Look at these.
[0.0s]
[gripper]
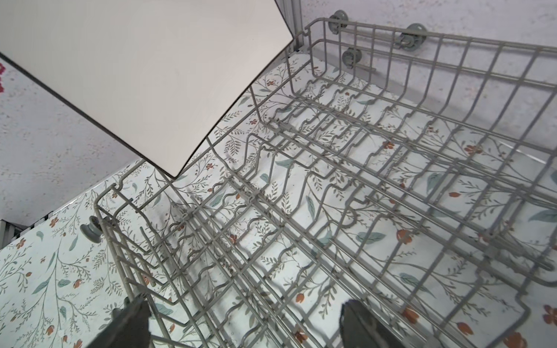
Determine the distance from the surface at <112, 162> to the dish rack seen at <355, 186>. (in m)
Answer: 0.502 m
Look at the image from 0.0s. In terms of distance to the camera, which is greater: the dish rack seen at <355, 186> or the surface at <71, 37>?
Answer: The dish rack seen at <355, 186>
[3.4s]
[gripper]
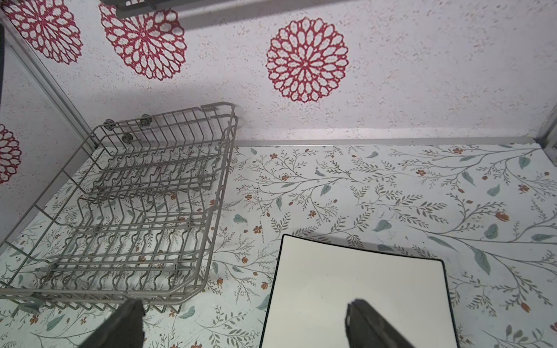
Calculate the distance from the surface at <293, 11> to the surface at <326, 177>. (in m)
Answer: 0.310 m
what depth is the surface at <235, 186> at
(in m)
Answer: 0.559 m
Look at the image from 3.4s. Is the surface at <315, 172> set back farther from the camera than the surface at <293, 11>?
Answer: Yep
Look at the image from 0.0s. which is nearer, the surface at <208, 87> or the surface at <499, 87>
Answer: The surface at <208, 87>
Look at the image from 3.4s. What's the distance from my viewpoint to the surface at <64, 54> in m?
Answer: 0.593 m
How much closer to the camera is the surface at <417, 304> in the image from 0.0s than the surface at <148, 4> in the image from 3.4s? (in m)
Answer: 0.140 m
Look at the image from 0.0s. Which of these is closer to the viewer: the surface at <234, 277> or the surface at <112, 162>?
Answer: The surface at <234, 277>
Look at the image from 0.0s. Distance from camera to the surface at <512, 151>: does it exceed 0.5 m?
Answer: Nope
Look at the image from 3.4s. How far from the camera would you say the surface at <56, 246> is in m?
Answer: 0.506 m
